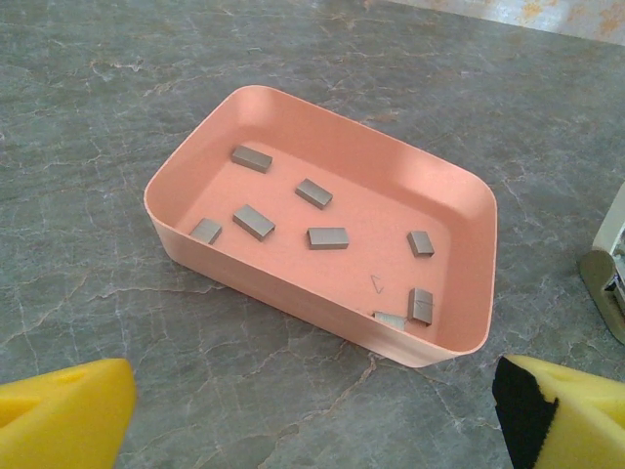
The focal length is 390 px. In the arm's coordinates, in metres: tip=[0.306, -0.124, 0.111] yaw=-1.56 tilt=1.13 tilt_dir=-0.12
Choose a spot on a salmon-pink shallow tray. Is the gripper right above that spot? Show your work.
Salmon-pink shallow tray: pixel (392, 190)
Where the gripper would land: (257, 447)
Error right in the image ≈ 0.082 m
Error up in the image ≈ 0.163 m
Image right, in the arm's axes = (cos(yaw), sin(yaw)) = (cos(-1.56), sin(-1.56)) = (0.011, -1.000)
Image up, in the arm's axes = (-sin(yaw), cos(yaw)) = (1.000, 0.011)
Move = error right × image right + error up × image up = 0.082 × (0.011, -1.000) + 0.163 × (1.000, 0.011) = (0.164, -0.080) m
Goal = tip + move = (0.306, -0.124) + (0.164, -0.080) = (0.470, -0.204) m
Length of the move = √(0.164² + (-0.080)²) = 0.182 m
Lined up (within 0.02 m)? 0.182 ≥ 0.02, so no
